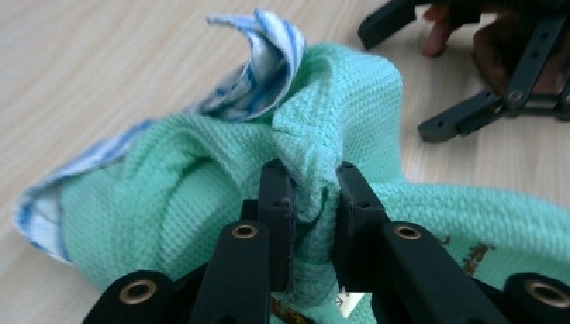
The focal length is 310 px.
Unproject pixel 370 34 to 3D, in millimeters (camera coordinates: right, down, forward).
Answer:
(60, -89, 214)

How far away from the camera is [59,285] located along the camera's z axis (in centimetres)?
11.9

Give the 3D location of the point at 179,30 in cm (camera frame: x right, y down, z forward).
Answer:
(-7.2, -9.0, 20.8)

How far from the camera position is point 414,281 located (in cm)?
5.5

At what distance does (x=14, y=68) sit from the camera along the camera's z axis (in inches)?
6.65

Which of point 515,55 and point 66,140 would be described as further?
point 515,55

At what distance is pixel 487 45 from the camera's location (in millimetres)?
232

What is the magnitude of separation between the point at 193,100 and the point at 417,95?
0.497ft

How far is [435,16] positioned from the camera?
0.22m

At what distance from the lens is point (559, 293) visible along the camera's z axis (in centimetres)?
5.6

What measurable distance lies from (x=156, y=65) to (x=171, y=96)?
0.089ft

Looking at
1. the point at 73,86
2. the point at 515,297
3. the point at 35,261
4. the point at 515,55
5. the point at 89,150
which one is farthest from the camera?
the point at 515,55

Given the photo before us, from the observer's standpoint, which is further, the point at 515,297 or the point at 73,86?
the point at 73,86

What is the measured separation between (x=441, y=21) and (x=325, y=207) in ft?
0.69

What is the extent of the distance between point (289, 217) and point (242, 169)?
0.03 meters

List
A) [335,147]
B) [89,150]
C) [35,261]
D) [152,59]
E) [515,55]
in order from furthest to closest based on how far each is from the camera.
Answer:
[515,55], [152,59], [89,150], [35,261], [335,147]

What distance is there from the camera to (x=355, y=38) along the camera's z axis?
0.778 feet

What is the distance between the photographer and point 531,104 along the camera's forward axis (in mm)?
160

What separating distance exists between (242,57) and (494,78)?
0.18 metres

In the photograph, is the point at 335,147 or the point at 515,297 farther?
the point at 335,147

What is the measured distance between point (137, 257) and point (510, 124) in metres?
0.25

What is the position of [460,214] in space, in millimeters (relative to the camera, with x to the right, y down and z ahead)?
(59, 18, 102)

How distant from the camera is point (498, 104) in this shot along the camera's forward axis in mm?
161
